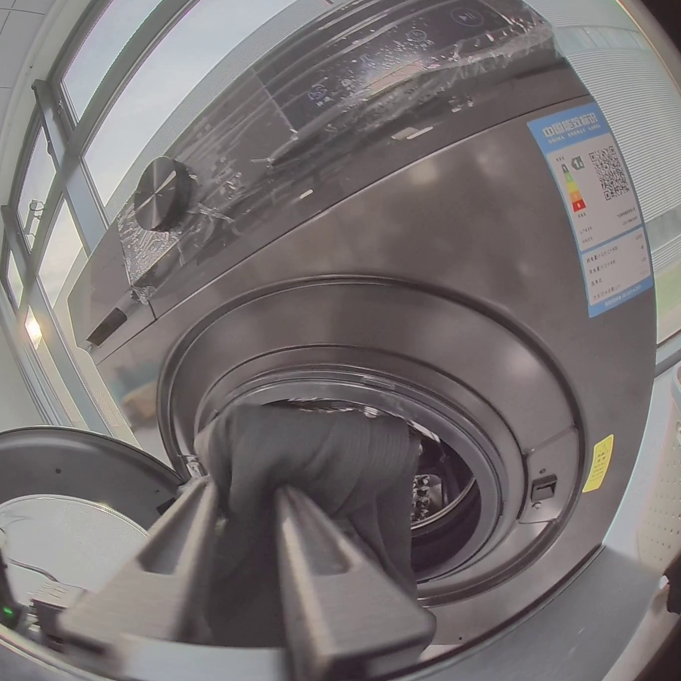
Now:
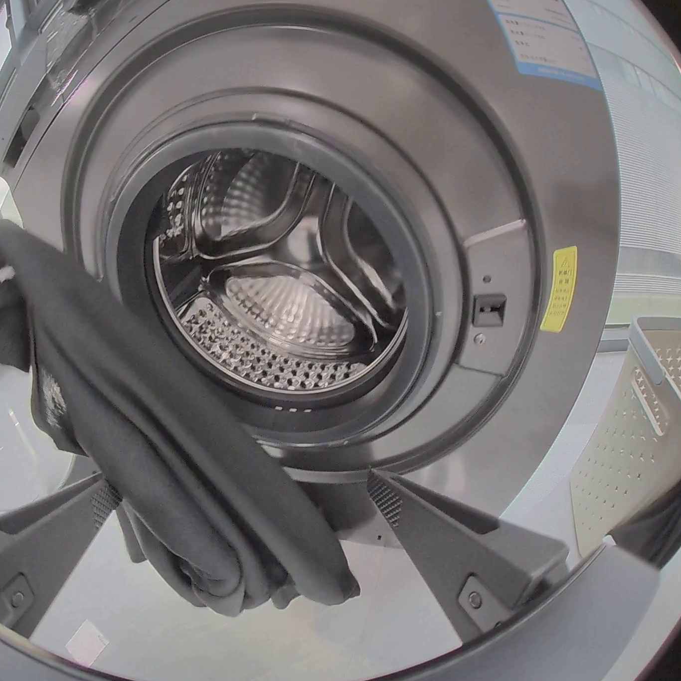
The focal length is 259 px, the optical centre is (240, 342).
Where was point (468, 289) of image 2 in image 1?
[528, 478]
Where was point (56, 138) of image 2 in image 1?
[147, 345]
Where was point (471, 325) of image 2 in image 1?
[530, 499]
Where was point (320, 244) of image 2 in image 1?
hidden
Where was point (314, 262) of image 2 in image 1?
hidden
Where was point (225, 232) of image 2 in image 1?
hidden
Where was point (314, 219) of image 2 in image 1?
hidden
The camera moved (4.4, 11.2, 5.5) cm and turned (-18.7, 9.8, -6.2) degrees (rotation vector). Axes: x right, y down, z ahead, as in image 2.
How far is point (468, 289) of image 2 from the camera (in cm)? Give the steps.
In image 1: (528, 478)
Lens distortion: too large to triangulate
Estimated depth: about 12.8 cm
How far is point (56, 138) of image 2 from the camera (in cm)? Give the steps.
In image 1: (147, 345)
Lens distortion: too large to triangulate
Estimated depth: about 18.2 cm
